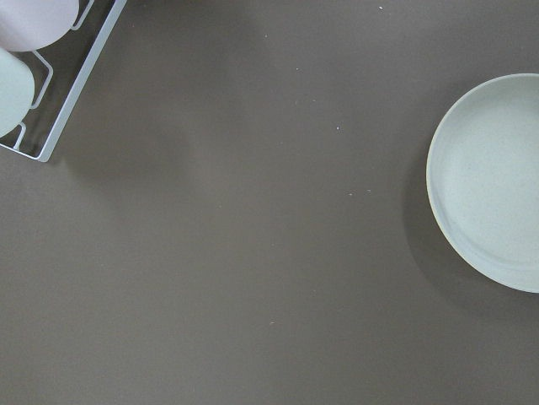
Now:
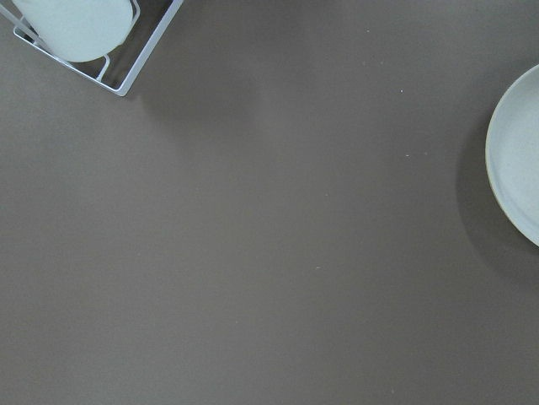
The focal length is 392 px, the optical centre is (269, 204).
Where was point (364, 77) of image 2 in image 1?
[298, 116]
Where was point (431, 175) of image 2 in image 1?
[377, 212]
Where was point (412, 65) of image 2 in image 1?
[346, 100]
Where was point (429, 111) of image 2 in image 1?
[368, 146]
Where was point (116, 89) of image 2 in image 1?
[36, 157]
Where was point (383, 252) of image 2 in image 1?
[336, 298]
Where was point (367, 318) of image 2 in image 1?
[327, 369]
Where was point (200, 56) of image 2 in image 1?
[124, 110]
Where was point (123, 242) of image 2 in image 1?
[60, 319]
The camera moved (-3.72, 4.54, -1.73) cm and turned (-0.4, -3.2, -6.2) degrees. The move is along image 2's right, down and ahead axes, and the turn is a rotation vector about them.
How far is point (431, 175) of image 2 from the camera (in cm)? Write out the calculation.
Same point in image 1: (377, 212)
Lens distortion: small
Corrected for the turn = (377, 212) rotated by (0.4, 3.2, 6.2) degrees = (399, 222)
Parallax in y = 222 - 175 = 47 px
Pixels from centre = 222 - 204 = 18 px
Depth = (focal length · move down - pixels from centre · move ahead) / parallax = (392 · 4.54 - 18 · (-1.73)) / 47 = (1779.68 - (-31.14)) / 47 = 1810.82 / 47 = 38.5 cm
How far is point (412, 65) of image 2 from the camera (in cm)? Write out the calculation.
Same point in image 1: (346, 100)
Lens distortion: small
Corrected for the turn = (346, 100) rotated by (0.4, 3.2, 6.2) degrees = (380, 106)
Parallax in y = 106 - 65 = 41 px
Pixels from centre = 106 - 204 = -98 px
Depth = (focal length · move down - pixels from centre · move ahead) / parallax = (392 · 4.54 - (-98) · (-1.73)) / 41 = (1779.68 - 169.54) / 41 = 1610.14 / 41 = 39.3 cm
